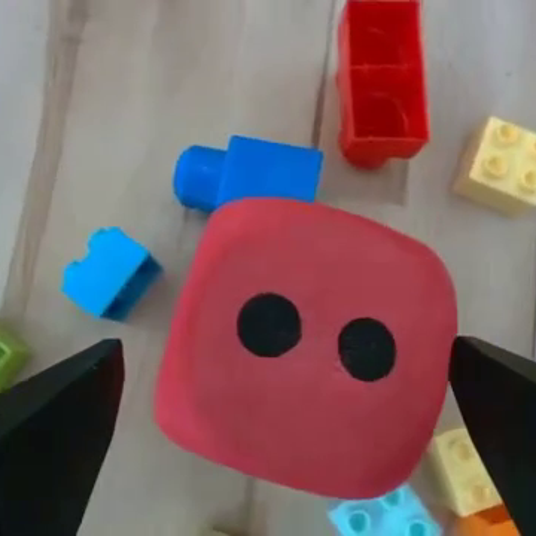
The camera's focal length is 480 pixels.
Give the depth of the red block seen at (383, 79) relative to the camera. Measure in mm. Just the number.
195

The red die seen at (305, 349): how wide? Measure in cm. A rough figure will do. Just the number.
8

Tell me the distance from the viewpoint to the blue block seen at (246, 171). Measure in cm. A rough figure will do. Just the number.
19

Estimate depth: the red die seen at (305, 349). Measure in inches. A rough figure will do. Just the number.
5

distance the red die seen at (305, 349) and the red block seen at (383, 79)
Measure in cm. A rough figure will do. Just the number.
12

